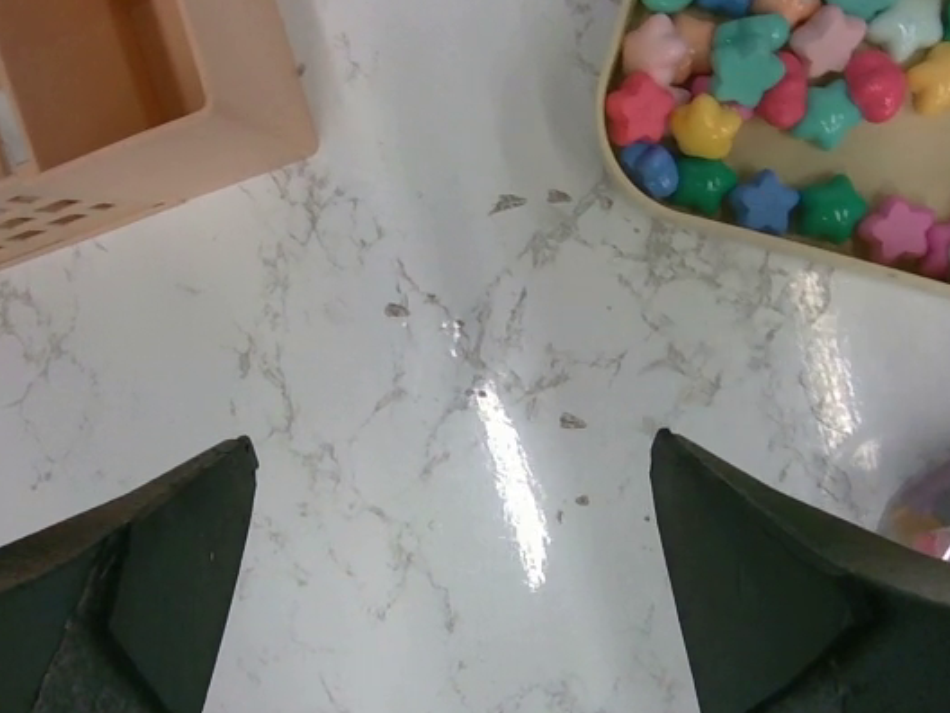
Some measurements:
For the fingers to line up with the tan tray @ (934, 161), the hand should shift 7 in right.
Moving straight along its axis, the tool tip reaches the level of the tan tray @ (934, 161) after 5 in.
